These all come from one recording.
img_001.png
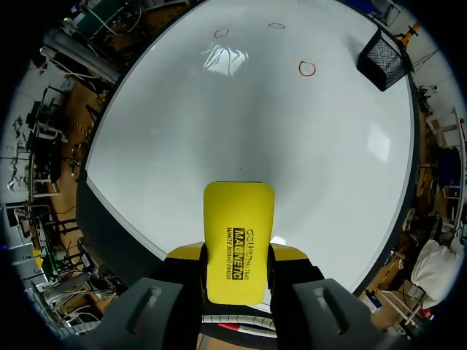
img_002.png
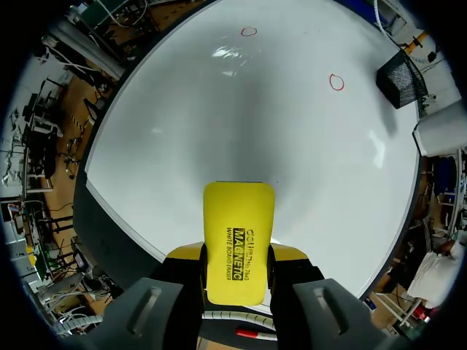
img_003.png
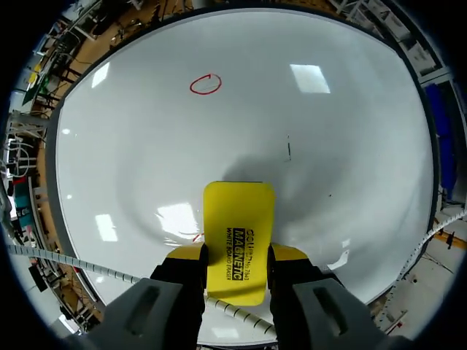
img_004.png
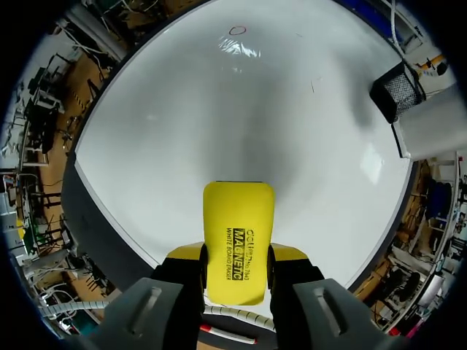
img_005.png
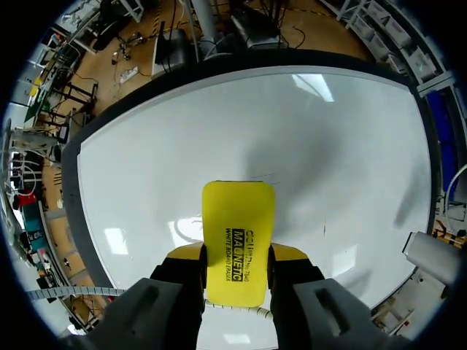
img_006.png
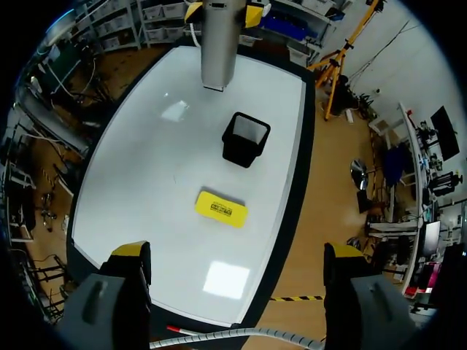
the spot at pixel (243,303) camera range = 0.297 m.
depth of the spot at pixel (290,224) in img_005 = 0.183 m.
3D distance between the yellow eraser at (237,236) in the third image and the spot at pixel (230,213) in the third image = 0.016 m.
